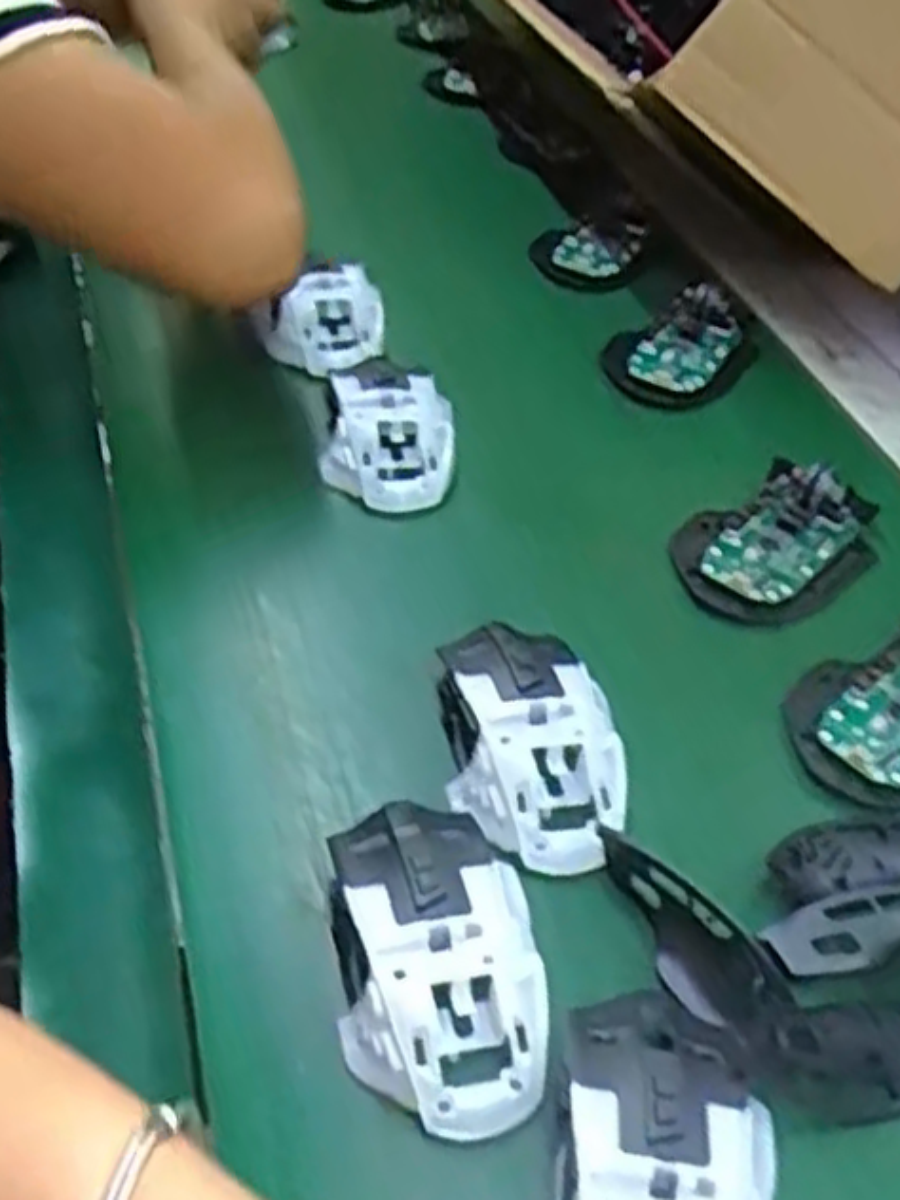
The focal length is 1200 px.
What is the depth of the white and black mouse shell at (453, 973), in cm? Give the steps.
Edges: (424, 806), (446, 1142)
True span ≈ 11.2 cm
Apparent span = sqrt((446 - 424)^2 + (1142 - 806)^2) = 337 px
Depth = focal length * true span / apparent span = 1200 * 11.2 / 337 = 39.9 cm
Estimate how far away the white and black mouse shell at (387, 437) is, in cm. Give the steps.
Edges: (386, 358), (386, 515)
True span ≈ 7.9 cm
Apparent span = 515 - 358 = 157 px
Depth = focal length * true span / apparent span = 1200 * 7.9 / 157 = 60.4 cm
